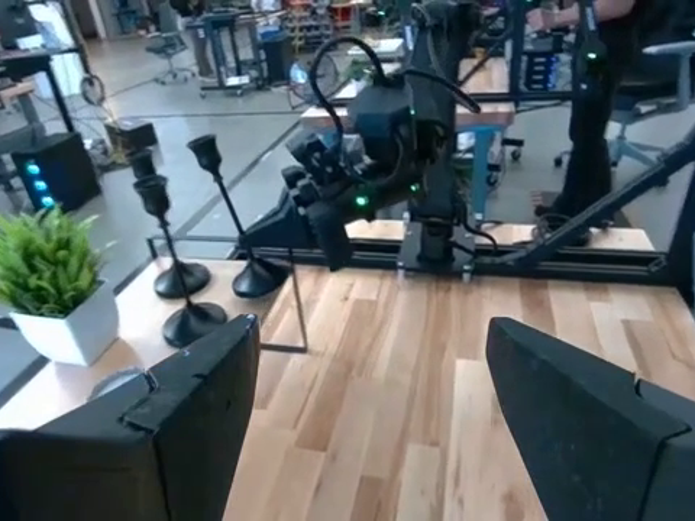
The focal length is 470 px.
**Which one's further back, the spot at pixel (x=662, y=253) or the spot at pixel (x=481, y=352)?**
the spot at pixel (x=662, y=253)

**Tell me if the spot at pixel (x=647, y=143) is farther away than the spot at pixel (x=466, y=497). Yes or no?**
Yes

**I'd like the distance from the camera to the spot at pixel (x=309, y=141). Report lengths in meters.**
0.467 m.

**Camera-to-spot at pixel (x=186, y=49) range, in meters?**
I'd say 5.508 m.

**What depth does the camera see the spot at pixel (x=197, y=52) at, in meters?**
The depth is 5.301 m.

